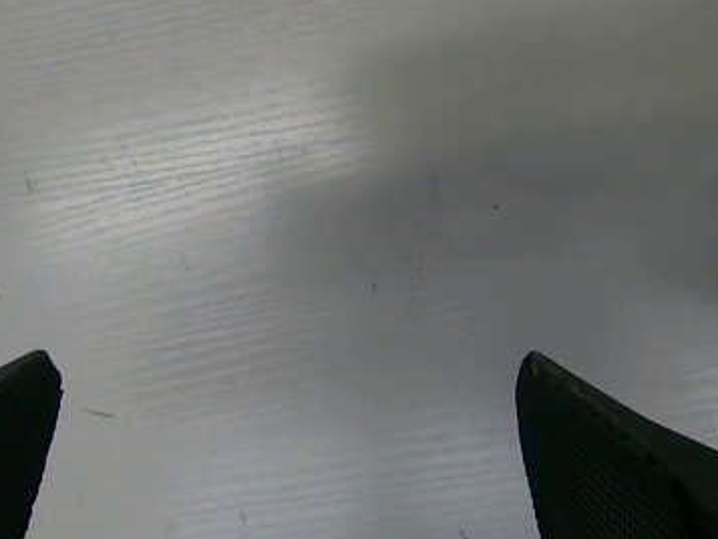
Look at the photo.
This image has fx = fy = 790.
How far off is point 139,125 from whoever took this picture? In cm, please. 27.5
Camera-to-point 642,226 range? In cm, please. 27.7
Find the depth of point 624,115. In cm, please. 27.1
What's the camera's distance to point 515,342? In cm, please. 28.5
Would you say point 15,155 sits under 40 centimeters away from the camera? yes
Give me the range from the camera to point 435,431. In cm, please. 29.1
